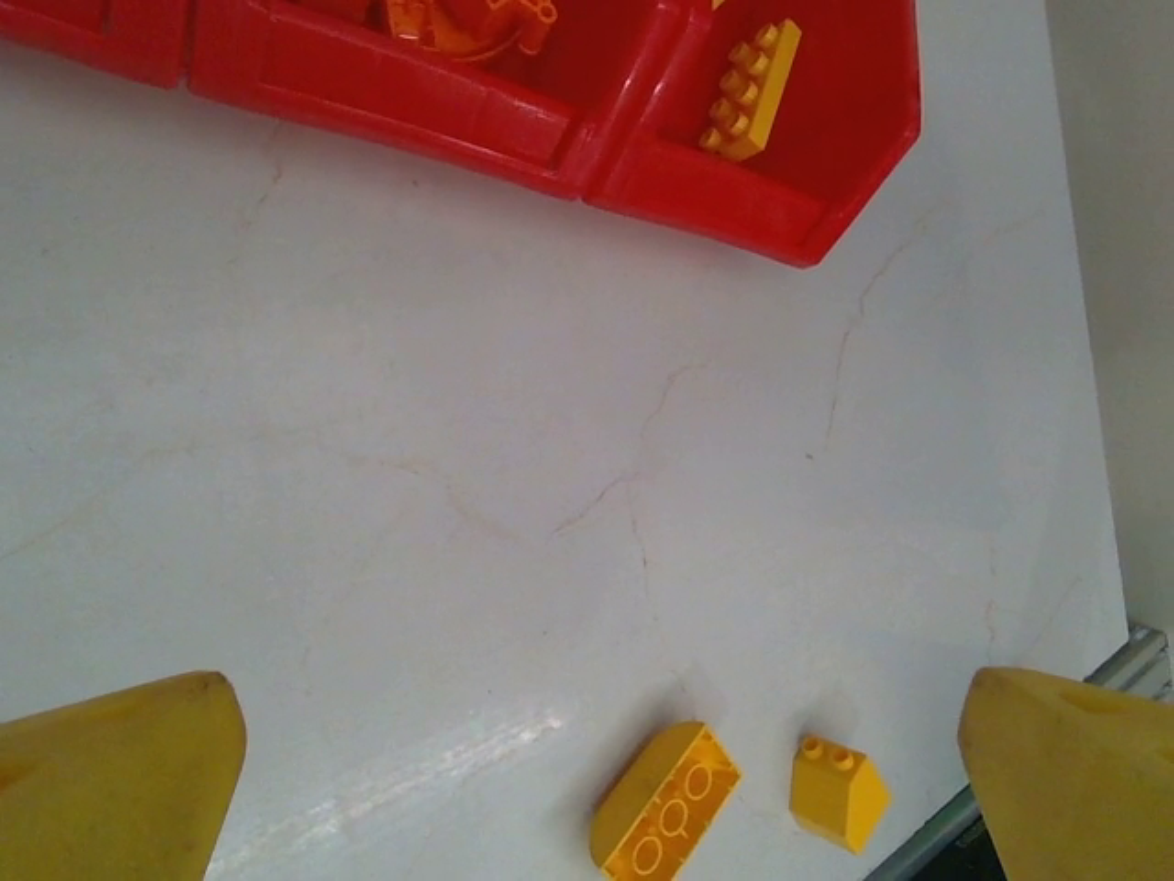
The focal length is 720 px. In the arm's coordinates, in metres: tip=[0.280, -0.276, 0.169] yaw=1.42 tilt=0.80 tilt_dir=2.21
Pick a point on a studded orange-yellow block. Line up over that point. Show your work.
Studded orange-yellow block: at (664, 815)
Where the gripper would land: (307, 595)
Offset right in the image ~ 0.127 m
Offset up in the image ~ -0.092 m
Image right, in the arm's axes = (cos(yaw), sin(yaw)) = (cos(1.42), sin(1.42)) = (0.150, 0.989)
Image up, in the arm's axes = (-sin(yaw), cos(yaw)) = (-0.989, 0.150)
Move = offset right * image right + offset up * image up = 0.127 * (0.150, 0.989) + (-0.092) * (-0.989, 0.150) = (0.110, 0.112) m
Goal = tip + move = (0.280, -0.276) + (0.110, 0.112) = (0.390, -0.164) m
Distance to move = sqrt(0.110**2 + 0.112**2) = 0.157 m
Already lined up (within 0.02 m)? 0.157 >= 0.02, so no
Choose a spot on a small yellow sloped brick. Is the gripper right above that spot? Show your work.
Small yellow sloped brick: at (839, 791)
Where the gripper would land: (307, 595)
Offset right in the image ~ 0.215 m
Offset up in the image ~ -0.100 m
Image right, in the arm's axes = (cos(yaw), sin(yaw)) = (cos(1.42), sin(1.42)) = (0.150, 0.989)
Image up, in the arm's axes = (-sin(yaw), cos(yaw)) = (-0.989, 0.150)
Move = offset right * image right + offset up * image up = 0.215 * (0.150, 0.989) + (-0.100) * (-0.989, 0.150) = (0.131, 0.198) m
Goal = tip + move = (0.280, -0.276) + (0.131, 0.198) = (0.411, -0.078) m
Distance to move = sqrt(0.131**2 + 0.198**2) = 0.237 m
Lined up (within 0.02 m)? 0.237 >= 0.02, so no
